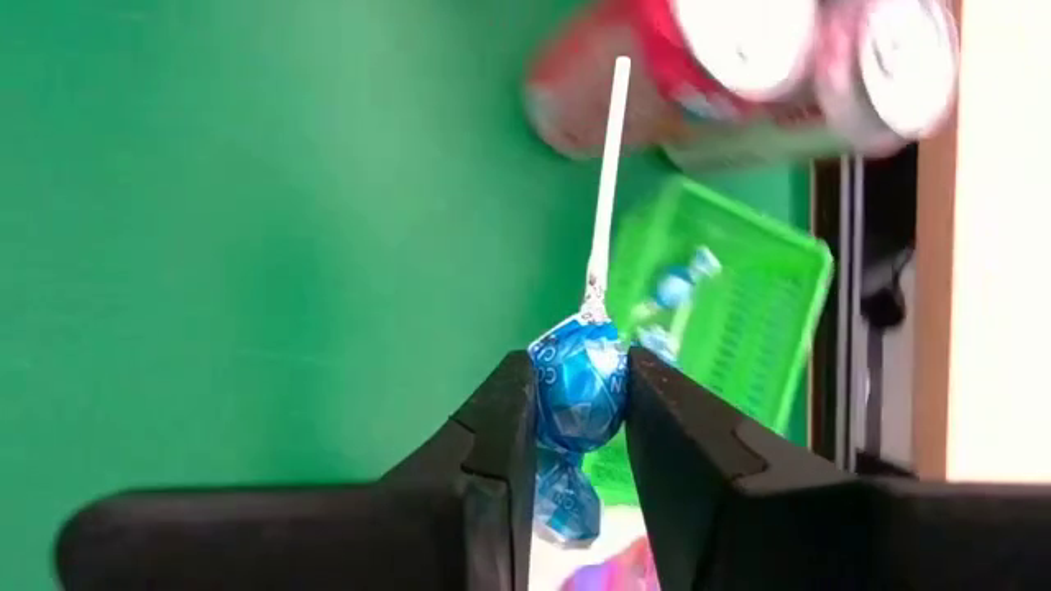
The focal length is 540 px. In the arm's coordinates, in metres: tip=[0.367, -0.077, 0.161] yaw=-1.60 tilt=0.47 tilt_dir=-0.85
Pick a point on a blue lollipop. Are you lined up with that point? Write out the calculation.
Blue lollipop: pixel (577, 383)
Where the gripper would land: (574, 384)
Gap right in the image ≈ -0.006 m
Gap up in the image ≈ 0.003 m
Image right, in the arm's axes = (cos(yaw), sin(yaw)) = (cos(-1.60), sin(-1.60)) = (-0.029, -1.000)
Image up, in the arm's axes = (-sin(yaw), cos(yaw)) = (1.000, -0.029)
Move = gap right * image right + gap up * image up = -0.006 * (-0.029, -1.000) + 0.003 * (1.000, -0.029) = (0.003, 0.006) m
Target = tip + move = (0.367, -0.077) + (0.003, 0.006) = (0.370, -0.071) m
Length of the move = sqrt(0.003^2 + 0.006^2) = 0.007 m
Lined up (within 0.02 m)? 0.007 < 0.02, so yes
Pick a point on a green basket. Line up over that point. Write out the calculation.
Green basket: pixel (721, 329)
Where the gripper would land: (574, 384)
Gap right in the image ≈ 0.177 m
Gap up in the image ≈ -0.012 m, ignoring height (the point only appears above the landing spot because of the viewpoint)
Image right, in the arm's axes = (cos(yaw), sin(yaw)) = (cos(-1.60), sin(-1.60)) = (-0.029, -1.000)
Image up, in the arm's axes = (-sin(yaw), cos(yaw)) = (1.000, -0.029)
Move = gap right * image right + gap up * image up = 0.177 * (-0.029, -1.000) + (-0.012) * (1.000, -0.029) = (-0.017, -0.177) m
Target = tip + move = (0.367, -0.077) + (-0.017, -0.177) = (0.350, -0.254) m
Length of the move = sqrt((-0.017)^2 + (-0.177)^2) = 0.178 m
Lined up before moving (within 0.02 m)? 0.178 >= 0.02, so no
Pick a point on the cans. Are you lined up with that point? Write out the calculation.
Cans: pixel (741, 74)
Where the gripper would land: (574, 384)
Gap right in the image ≈ 0.080 m
Gap up in the image ≈ 0.086 m
Image right, in the arm's axes = (cos(yaw), sin(yaw)) = (cos(-1.60), sin(-1.60)) = (-0.029, -1.000)
Image up, in the arm's axes = (-sin(yaw), cos(yaw)) = (1.000, -0.029)
Move = gap right * image right + gap up * image up = 0.080 * (-0.029, -1.000) + 0.086 * (1.000, -0.029) = (0.084, -0.082) m
Target = tip + move = (0.367, -0.077) + (0.084, -0.082) = (0.451, -0.159) m
Length of the move = sqrt(0.084^2 + (-0.082)^2) = 0.117 m
Lined up (within 0.02 m)? 0.117 >= 0.02, so no
